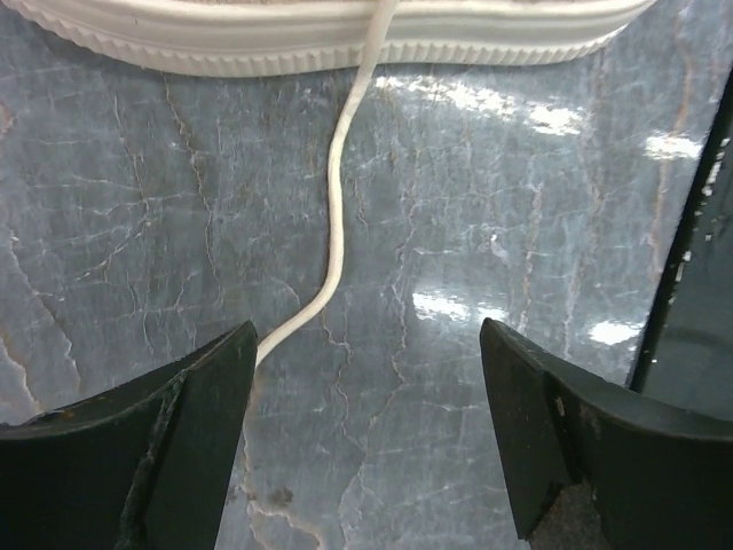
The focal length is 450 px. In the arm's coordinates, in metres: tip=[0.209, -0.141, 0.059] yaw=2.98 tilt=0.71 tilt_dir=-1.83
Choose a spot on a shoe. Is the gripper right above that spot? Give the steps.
Shoe: pixel (187, 37)
Where the gripper would land: (360, 298)
Gap right in the image ≈ -0.056 m
Gap up in the image ≈ 0.095 m
Image right, in the arm's axes = (cos(yaw), sin(yaw)) = (cos(2.98), sin(2.98)) = (-0.987, 0.161)
Image up, in the arm's axes = (-sin(yaw), cos(yaw)) = (-0.161, -0.987)
Move = gap right × image right + gap up × image up = -0.056 × (-0.987, 0.161) + 0.095 × (-0.161, -0.987) = (0.040, -0.103) m
Target = tip + move = (0.209, -0.141) + (0.040, -0.103) = (0.249, -0.244) m
Distance to move = √(0.040² + (-0.103)²) = 0.110 m
Lined up (within 0.02 m)? 0.110 ≥ 0.02, so no
